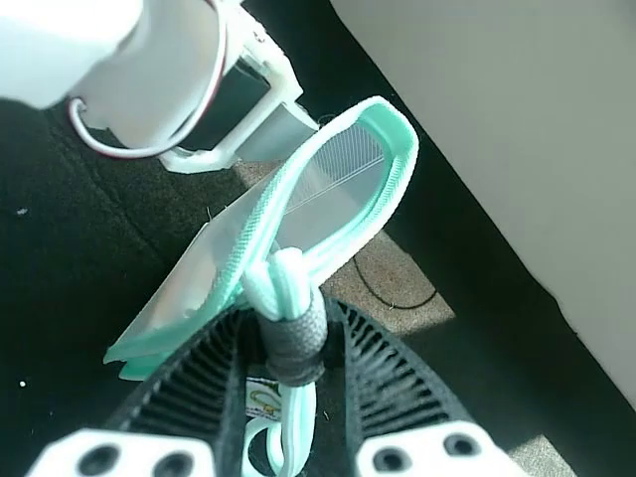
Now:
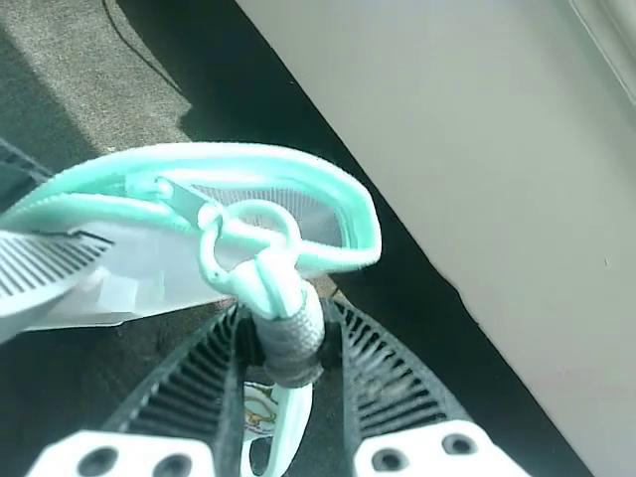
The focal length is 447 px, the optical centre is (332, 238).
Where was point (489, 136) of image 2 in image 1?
[599, 143]
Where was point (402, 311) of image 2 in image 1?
[498, 317]
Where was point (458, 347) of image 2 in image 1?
[556, 357]
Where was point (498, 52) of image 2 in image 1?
[611, 60]
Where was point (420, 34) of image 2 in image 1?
[529, 45]
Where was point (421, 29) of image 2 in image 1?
[531, 40]
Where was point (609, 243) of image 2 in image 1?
out of view
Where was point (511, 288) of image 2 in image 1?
[616, 298]
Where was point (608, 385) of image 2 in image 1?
out of view
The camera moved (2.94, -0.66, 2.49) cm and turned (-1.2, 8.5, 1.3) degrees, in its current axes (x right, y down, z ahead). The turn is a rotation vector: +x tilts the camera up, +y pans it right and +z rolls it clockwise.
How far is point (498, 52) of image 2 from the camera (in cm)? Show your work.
In image 1: (611, 60)
Lens distortion: small
With the camera's turn undone = (611, 60) rotated by (1.2, -8.5, -1.3) degrees = (524, 58)
Parallax in x = 524 − 498 = 26 px
Pixels from centre = 524 − 332 = 192 px
Depth = (focal length × move right − pixels from centre × move ahead) ÷ parallax = (447 × 2.94 − 192 × 2.49) ÷ 26 = (1314.18 − 478.08) ÷ 26 = 836.1 ÷ 26 = 32.2 cm
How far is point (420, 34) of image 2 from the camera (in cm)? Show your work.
In image 1: (529, 45)
Lens distortion: small
With the camera's turn undone = (529, 45) rotated by (1.2, -8.5, -1.3) degrees = (451, 40)
Parallax in x = 451 − 420 = 31 px
Pixels from centre = 451 − 332 = 119 px
Depth = (focal length × move right − pixels from centre × move ahead) ÷ parallax = (447 × 2.94 − 119 × 2.49) ÷ 31 = (1314.18 − 296.31) ÷ 31 = 1017.87 ÷ 31 = 32.8 cm
